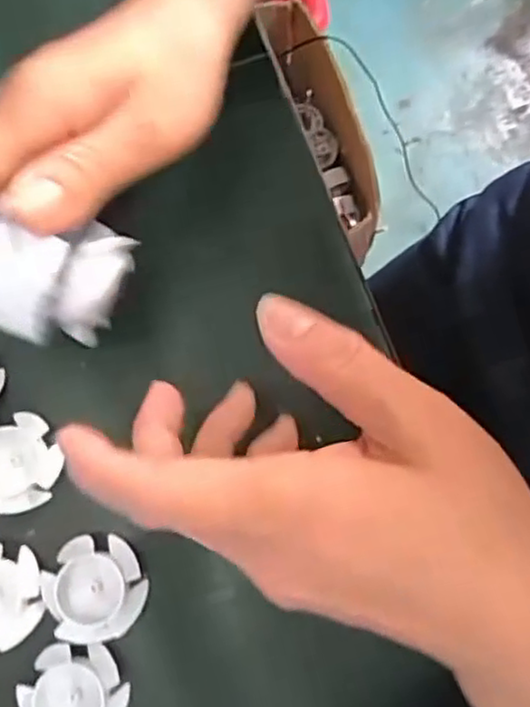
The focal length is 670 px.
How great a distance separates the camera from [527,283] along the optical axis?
1.528ft

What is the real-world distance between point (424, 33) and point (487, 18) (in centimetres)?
11.7

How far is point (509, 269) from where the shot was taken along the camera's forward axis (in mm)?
472

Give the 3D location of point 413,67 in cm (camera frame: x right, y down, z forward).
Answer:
(24.8, -47.8, 111.9)

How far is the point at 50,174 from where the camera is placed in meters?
0.211

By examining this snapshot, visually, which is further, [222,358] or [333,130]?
[333,130]

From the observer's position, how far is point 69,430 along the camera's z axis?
0.658 feet

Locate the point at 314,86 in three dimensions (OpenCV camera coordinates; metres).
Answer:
(0.066, -0.354, 0.886)

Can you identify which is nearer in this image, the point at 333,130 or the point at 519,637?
the point at 519,637

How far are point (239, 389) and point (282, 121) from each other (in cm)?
14.4

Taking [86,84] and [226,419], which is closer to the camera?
[86,84]

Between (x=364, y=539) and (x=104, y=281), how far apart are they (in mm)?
123

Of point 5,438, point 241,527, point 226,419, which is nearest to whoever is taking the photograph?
point 241,527

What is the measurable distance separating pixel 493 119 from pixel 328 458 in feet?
3.567

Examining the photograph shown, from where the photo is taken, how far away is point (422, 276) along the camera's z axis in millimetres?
506

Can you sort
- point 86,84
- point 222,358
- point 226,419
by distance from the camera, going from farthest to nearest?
point 222,358 → point 226,419 → point 86,84

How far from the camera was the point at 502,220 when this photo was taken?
490 mm

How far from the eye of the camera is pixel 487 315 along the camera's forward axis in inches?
18.44

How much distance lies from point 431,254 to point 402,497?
37.6cm

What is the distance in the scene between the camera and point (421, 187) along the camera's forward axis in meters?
1.102

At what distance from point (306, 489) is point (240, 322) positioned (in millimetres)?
152

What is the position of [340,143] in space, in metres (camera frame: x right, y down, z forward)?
(0.102, -0.286, 0.911)

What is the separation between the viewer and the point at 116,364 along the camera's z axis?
30.7 centimetres
